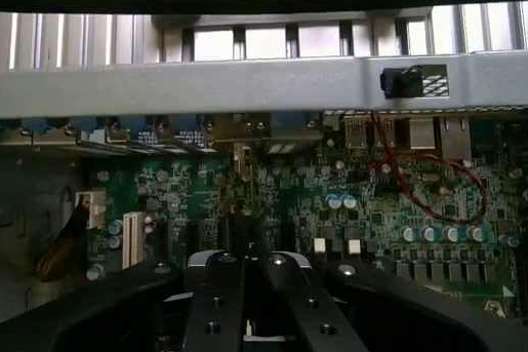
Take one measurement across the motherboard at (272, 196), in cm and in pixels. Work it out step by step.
Real span ≈ 28.3 cm
Edge pixels: (91, 178), (523, 221)
Span in the image = √((523 − 91)² + (221 − 178)²) = 434 px
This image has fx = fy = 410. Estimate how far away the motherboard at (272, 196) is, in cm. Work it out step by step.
Depth = focal length × real span / span in the image = 410 × 28.3 / 434 = 26.7 cm
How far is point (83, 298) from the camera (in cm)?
9.3
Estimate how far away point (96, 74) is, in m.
0.129
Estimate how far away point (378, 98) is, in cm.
12.1
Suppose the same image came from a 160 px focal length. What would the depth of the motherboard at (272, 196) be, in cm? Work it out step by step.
Depth = focal length × real span / span in the image = 160 × 28.3 / 434 = 10.4 cm
